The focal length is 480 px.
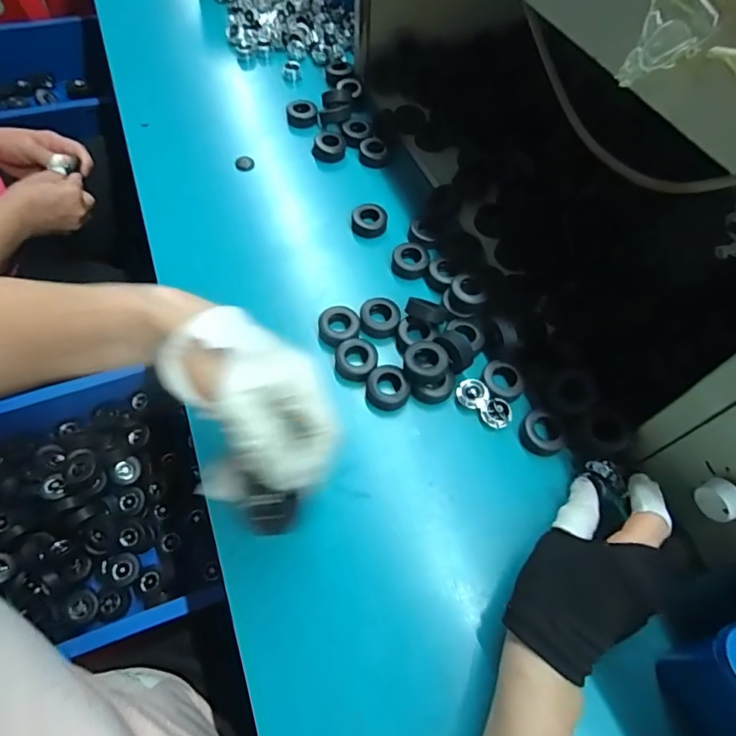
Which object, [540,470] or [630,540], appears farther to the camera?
[540,470]

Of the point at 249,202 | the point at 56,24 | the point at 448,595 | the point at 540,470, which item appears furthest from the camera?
the point at 56,24

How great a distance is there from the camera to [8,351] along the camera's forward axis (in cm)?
29.1

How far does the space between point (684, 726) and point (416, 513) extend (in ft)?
0.675

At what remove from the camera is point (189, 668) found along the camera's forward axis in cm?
46.4

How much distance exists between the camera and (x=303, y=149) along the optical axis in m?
0.573

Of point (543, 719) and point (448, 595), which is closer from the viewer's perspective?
point (543, 719)

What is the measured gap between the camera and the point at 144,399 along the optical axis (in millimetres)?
645

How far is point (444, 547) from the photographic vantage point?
0.356 metres

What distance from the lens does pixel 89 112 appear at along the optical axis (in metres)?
0.822

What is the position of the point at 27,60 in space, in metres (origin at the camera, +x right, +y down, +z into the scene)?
(-0.693, -0.626, 0.983)

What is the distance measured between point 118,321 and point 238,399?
3.86 inches

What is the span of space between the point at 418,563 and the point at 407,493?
0.166 ft

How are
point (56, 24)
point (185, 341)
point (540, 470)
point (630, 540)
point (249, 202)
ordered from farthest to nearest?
point (56, 24) → point (249, 202) → point (540, 470) → point (630, 540) → point (185, 341)

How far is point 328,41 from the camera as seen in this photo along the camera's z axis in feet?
2.186

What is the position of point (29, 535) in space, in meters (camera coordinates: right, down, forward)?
(-0.401, 0.198, 0.571)

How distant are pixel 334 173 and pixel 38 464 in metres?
0.522

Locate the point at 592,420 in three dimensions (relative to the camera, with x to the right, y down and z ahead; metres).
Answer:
(0.172, 0.040, 0.370)

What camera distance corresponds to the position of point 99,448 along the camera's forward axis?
60.9 centimetres

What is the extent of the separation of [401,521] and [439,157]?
40.6 centimetres

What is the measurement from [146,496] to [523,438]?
47.4 centimetres

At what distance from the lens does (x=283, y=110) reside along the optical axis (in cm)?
59.2

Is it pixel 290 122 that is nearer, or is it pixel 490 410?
pixel 490 410
